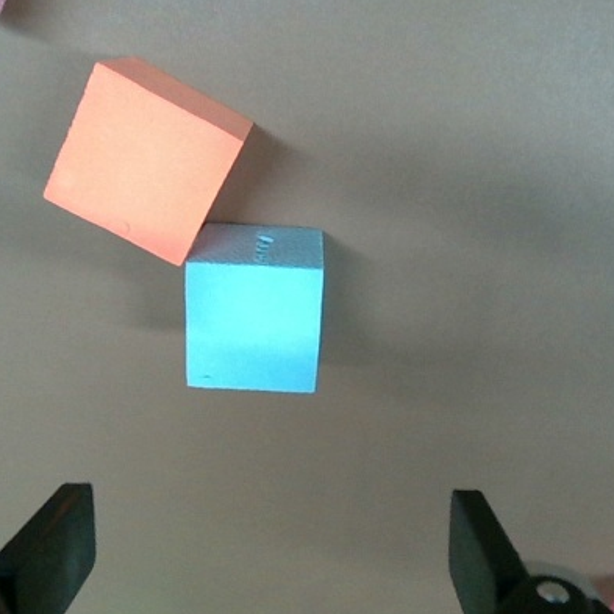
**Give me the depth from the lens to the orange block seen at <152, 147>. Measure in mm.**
approximately 236 millimetres

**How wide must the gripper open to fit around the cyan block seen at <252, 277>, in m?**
approximately 0.058 metres

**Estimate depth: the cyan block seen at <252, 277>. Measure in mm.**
approximately 258 millimetres

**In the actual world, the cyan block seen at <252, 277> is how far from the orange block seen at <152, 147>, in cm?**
approximately 6.6 centimetres

